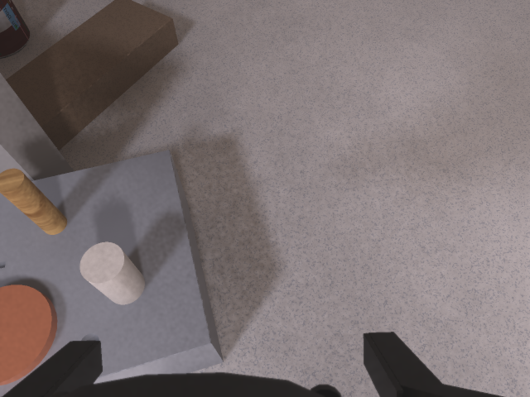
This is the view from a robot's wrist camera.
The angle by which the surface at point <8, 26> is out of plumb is 0°.
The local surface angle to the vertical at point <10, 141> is 0°.
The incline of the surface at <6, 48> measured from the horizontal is 90°.
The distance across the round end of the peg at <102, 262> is 2.3 cm.
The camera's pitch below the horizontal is 60°.
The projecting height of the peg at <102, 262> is 4.1 cm.
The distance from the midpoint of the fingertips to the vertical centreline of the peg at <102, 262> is 9.4 cm.
